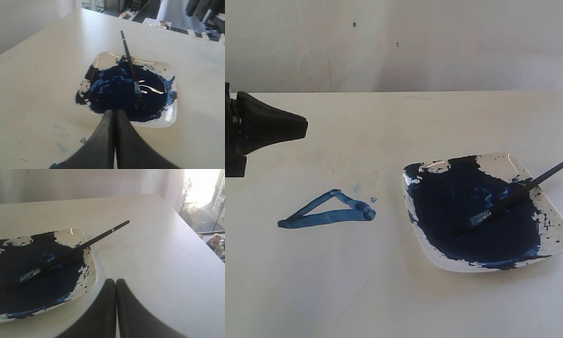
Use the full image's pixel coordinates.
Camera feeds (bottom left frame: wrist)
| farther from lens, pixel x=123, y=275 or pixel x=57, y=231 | pixel x=57, y=231 |
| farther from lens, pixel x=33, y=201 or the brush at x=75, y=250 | pixel x=33, y=201 |
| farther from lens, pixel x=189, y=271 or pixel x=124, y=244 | pixel x=124, y=244 |
